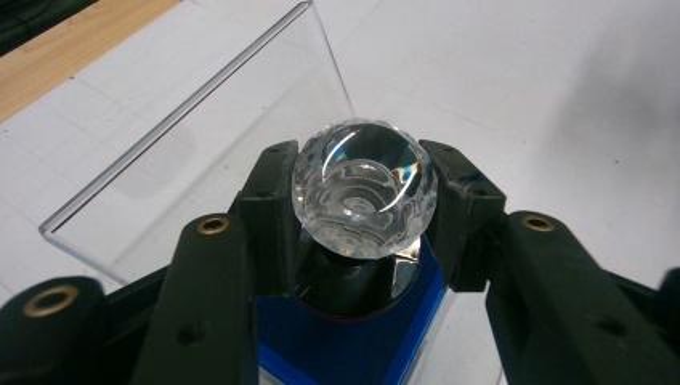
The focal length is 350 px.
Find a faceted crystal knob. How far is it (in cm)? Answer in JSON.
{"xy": [364, 178], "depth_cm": 8.1}
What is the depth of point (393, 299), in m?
0.105
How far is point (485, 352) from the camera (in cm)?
16.9
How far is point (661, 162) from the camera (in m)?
0.226
